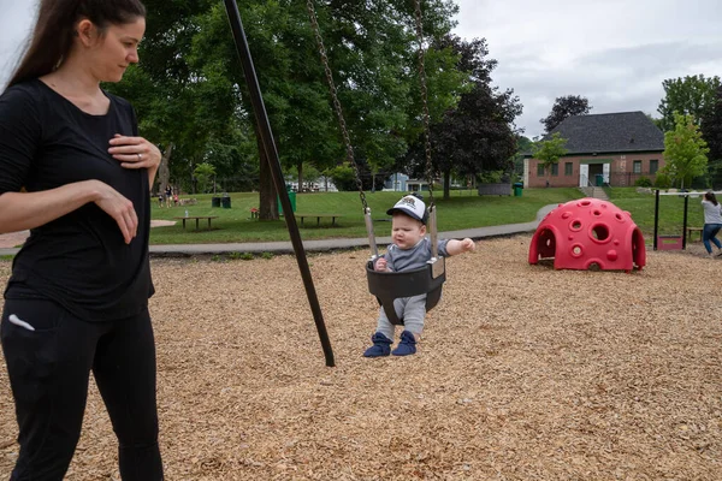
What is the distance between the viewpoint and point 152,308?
7234mm

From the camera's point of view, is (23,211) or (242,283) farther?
(242,283)

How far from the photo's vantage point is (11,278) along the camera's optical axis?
59.4 inches

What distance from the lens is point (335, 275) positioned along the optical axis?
9336mm

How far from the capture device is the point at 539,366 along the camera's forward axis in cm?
479

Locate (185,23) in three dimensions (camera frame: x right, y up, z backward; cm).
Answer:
(-479, 595, -1553)

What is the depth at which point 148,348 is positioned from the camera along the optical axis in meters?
1.80

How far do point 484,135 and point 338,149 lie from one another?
15966 mm

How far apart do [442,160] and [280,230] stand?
54.6 feet

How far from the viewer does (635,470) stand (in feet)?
10.2

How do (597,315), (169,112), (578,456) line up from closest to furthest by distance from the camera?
(578,456) → (597,315) → (169,112)

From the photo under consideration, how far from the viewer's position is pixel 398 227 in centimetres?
302

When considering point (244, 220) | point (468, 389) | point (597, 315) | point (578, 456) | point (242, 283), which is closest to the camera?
point (578, 456)

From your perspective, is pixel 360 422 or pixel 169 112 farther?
pixel 169 112

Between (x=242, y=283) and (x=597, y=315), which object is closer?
(x=597, y=315)

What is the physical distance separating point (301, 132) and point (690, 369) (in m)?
11.7

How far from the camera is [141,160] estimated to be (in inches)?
65.7

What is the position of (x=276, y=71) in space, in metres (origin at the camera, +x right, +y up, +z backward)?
(-2.11, 4.20, -14.10)

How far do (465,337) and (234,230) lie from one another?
11782 millimetres

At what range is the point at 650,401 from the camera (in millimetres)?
4016

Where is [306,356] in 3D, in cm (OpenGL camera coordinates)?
(-50, -107, -521)

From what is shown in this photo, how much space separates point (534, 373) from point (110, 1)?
13.4 feet

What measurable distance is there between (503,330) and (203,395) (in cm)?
319
